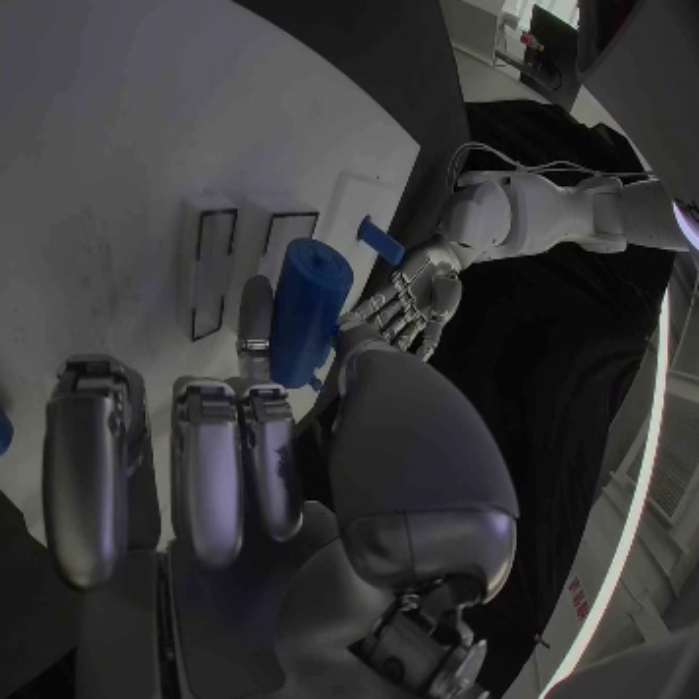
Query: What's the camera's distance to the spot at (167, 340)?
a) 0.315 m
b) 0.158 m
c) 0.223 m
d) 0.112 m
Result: d)
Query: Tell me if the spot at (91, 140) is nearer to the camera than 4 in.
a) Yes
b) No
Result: a)
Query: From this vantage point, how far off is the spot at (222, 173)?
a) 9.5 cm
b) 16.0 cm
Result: a)
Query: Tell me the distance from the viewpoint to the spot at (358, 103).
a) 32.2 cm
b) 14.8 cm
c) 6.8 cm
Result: b)
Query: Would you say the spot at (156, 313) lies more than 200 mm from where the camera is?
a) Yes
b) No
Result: b)
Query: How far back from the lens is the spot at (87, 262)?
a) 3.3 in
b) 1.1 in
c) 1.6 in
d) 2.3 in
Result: d)
